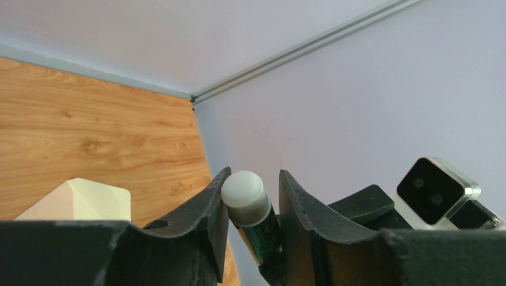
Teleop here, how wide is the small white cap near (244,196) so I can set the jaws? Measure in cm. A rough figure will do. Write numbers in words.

two centimetres

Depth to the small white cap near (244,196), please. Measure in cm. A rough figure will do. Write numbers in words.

eleven centimetres

